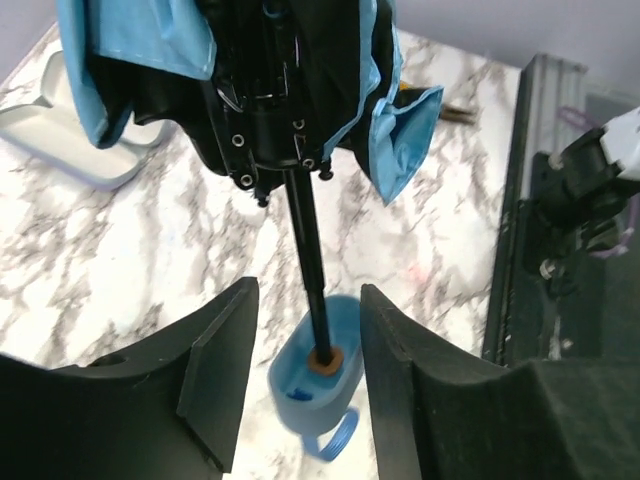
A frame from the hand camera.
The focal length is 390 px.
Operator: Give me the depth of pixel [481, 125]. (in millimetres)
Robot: about 606 mm
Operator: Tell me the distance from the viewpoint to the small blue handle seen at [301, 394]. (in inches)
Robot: about 5.8 in
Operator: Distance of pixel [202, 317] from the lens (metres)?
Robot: about 0.103 m
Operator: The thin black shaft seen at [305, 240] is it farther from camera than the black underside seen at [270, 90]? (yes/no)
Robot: yes
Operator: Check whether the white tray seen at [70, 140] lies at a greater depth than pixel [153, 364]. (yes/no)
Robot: yes
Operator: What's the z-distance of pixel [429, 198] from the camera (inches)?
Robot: about 21.4 in
